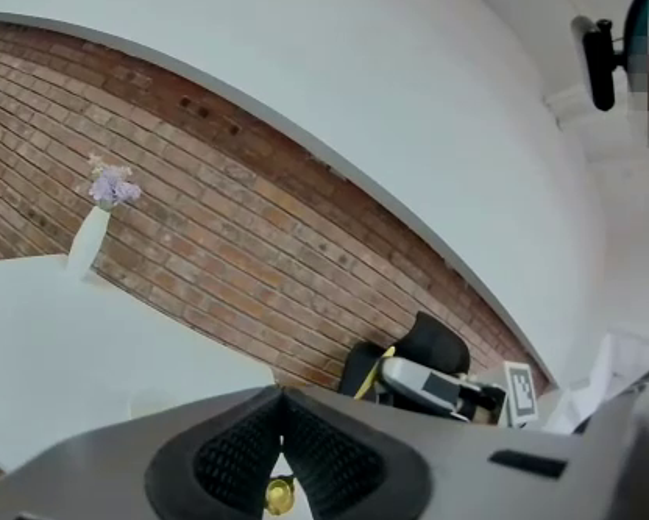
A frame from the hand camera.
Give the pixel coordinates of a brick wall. column 250, row 216
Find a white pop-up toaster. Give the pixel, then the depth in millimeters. I don't see a white pop-up toaster.
